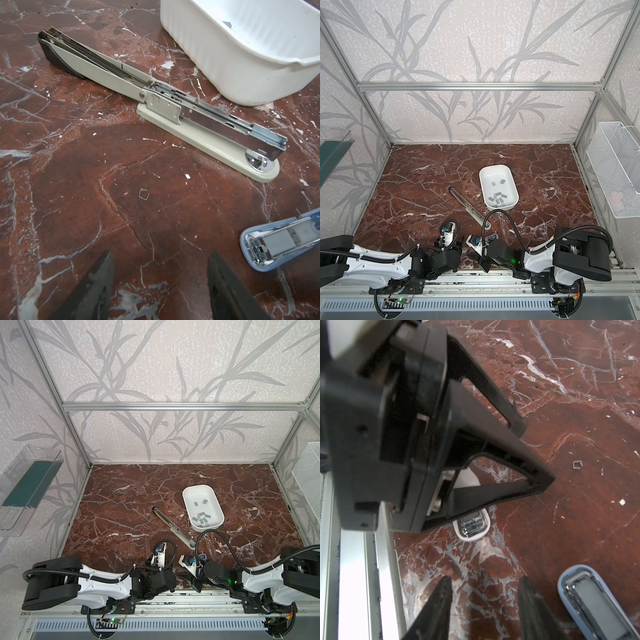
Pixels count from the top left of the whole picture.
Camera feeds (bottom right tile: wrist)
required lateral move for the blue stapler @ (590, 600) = right
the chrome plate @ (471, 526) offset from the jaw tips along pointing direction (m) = 0.054
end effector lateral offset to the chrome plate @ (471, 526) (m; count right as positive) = -0.007
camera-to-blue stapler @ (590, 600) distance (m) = 0.103
